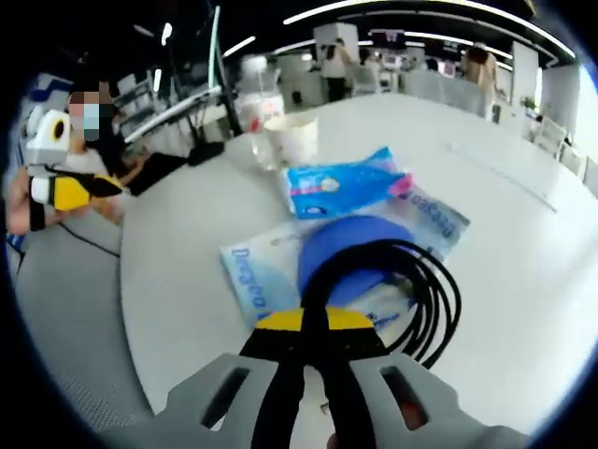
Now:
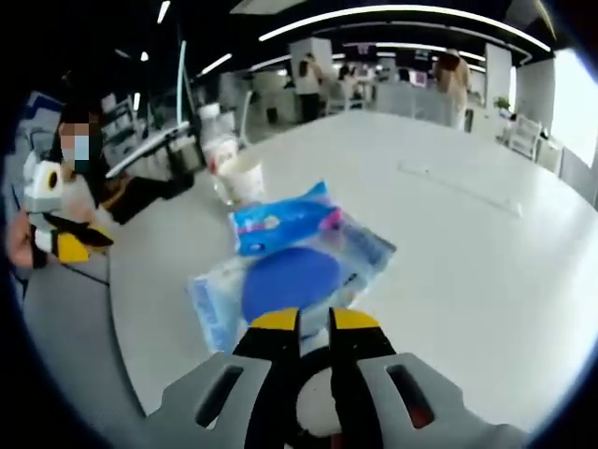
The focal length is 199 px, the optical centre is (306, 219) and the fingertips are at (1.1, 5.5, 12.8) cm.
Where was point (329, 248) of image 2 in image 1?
[397, 218]
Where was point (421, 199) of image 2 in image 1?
[475, 181]
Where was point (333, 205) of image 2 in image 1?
[401, 172]
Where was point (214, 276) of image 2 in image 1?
[258, 245]
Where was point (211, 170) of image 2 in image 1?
[252, 130]
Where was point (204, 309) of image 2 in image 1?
[244, 282]
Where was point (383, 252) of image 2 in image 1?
[456, 225]
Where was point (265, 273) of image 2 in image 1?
[326, 241]
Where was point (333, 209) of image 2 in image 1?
[401, 175]
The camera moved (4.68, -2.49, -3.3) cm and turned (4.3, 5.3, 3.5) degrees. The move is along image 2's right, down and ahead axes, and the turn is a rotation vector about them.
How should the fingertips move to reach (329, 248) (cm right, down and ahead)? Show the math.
Match in image 1: (397, 218)
Lens distortion: too large to triangulate
Depth by eye ≈ 21.8 cm
Right of the camera = (x - centre x) · depth / focal length = (329 - 306) · 21.8 / 199 = 2.5 cm
Down from the camera = (y - centre y) · depth / focal length = (248 - 219) · 21.8 / 199 = 3.2 cm
From the fingertips = (right, down, depth) - fingertips = (2.5, 3.2, 21.8) - (1.1, 5.5, 12.8) = (1.4, -2.3, 9.0) cm
If I closed now, would that point be between the fingertips? no
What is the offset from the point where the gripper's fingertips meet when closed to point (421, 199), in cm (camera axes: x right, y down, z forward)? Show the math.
Match in image 1: (475, 181)
Lens distortion: too large to triangulate
Depth by eye ≈ 28.0 cm
Right of the camera ≈ 18.5 cm
Down from the camera ≈ -3.2 cm
From the fingertips = (right, down, depth) - fingertips = (18.5, -3.2, 28.0) - (1.1, 5.5, 12.8) = (17.4, -8.7, 15.2) cm
If I closed now, would that point be between the fingertips? no
